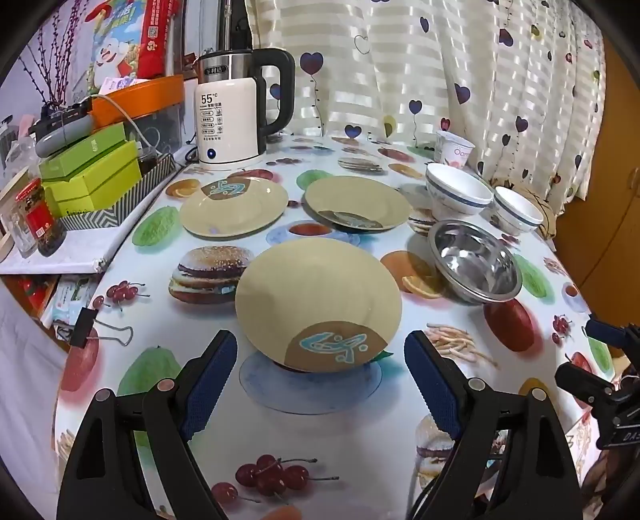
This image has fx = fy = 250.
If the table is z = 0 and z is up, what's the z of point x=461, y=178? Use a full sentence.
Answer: Point x=461, y=178 is 6.2 centimeters above the table.
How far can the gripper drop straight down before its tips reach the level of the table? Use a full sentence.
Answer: To bring its tips level with the table, the hand must descend 6.8 centimeters.
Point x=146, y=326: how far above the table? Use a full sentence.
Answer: Measured up from the table, point x=146, y=326 is at 0.0 centimeters.
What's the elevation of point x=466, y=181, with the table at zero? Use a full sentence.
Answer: Measured up from the table, point x=466, y=181 is at 6.1 centimeters.
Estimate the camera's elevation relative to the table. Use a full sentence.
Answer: The camera is 18.5 centimeters above the table.
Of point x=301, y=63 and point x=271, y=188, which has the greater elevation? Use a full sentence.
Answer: The one that's higher is point x=301, y=63.
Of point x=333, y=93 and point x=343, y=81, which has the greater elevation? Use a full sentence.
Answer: Of point x=333, y=93 and point x=343, y=81, point x=343, y=81 is higher.
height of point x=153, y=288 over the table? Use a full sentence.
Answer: Measured up from the table, point x=153, y=288 is at 0.0 centimeters.
